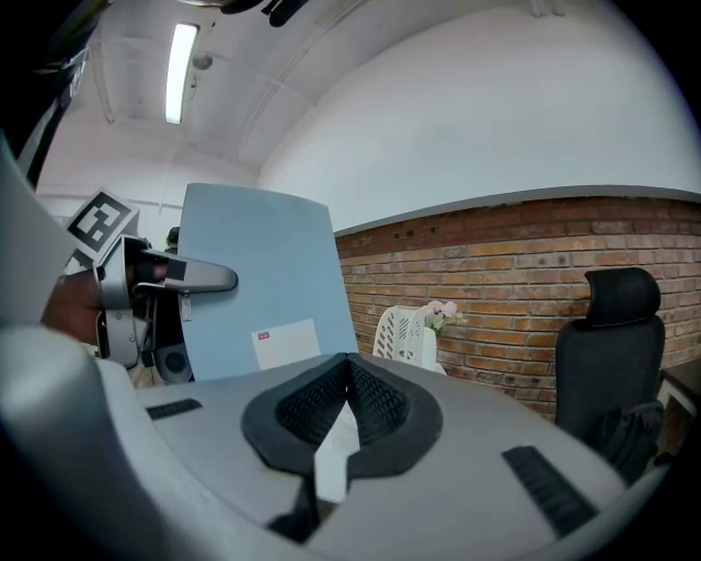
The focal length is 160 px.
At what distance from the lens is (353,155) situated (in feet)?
2.876

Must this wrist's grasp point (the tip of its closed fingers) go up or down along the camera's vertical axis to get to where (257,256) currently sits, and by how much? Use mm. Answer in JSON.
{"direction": "up", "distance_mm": 76}

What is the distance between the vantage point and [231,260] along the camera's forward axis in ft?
0.533

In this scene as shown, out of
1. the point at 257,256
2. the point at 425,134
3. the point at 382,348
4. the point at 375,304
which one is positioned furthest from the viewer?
the point at 375,304

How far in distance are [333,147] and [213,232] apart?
1232mm

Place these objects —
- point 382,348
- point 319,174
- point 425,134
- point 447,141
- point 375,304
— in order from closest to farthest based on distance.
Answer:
point 382,348, point 447,141, point 425,134, point 375,304, point 319,174

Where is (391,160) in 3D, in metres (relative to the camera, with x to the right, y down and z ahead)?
(0.196, -0.560, 0.697)

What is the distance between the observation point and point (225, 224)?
163 millimetres

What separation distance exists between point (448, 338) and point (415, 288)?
0.883 ft

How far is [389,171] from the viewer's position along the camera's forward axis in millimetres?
709

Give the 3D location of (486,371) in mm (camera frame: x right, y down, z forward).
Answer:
(557, 396, 508)

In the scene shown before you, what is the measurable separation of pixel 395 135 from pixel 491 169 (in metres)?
0.505

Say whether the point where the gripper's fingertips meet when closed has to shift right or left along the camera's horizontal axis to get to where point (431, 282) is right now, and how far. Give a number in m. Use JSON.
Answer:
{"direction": "right", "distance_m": 0.369}

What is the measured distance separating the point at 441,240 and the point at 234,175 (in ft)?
10.357

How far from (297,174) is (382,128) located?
93.6cm

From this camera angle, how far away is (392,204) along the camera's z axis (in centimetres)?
70.0

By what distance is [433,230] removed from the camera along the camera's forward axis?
707 millimetres

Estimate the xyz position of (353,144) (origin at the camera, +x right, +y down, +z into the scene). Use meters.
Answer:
(0.013, -0.830, 0.881)

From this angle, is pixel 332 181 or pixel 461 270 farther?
pixel 332 181

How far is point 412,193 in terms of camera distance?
63.4 centimetres

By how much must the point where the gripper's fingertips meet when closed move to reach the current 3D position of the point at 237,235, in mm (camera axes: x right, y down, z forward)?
(-128, -101, 64)

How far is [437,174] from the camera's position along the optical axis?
1.818 feet

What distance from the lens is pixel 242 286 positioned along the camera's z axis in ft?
0.543

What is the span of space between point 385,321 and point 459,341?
17.65 inches

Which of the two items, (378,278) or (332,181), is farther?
(332,181)

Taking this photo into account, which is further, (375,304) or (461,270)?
(375,304)

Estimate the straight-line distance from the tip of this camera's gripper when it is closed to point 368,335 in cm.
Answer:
87.7
